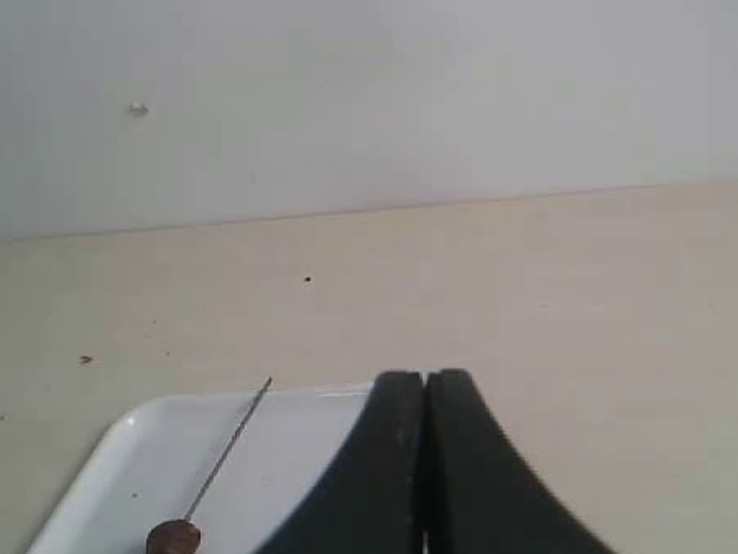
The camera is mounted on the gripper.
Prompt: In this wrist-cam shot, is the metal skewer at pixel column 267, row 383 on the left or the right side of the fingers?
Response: left

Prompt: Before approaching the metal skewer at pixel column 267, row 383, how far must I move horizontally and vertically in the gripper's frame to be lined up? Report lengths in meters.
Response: 0.096 to the left / 0.226 down

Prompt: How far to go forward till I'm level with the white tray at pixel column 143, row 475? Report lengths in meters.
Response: 0.297

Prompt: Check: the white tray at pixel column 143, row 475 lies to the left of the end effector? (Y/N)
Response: Y

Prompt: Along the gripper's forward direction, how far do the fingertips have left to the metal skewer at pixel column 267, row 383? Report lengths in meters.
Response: 0.364

